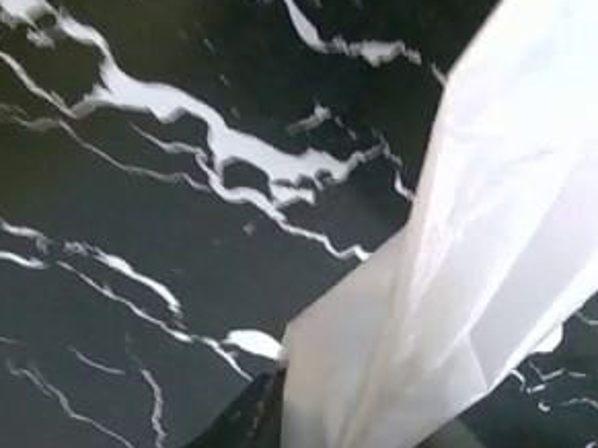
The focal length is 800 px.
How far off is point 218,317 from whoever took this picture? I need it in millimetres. 228
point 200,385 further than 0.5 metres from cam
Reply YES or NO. NO
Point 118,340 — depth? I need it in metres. 0.241
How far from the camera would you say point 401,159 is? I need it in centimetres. 19.1
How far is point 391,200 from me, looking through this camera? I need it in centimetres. 19.8
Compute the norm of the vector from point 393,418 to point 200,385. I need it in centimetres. 14.0
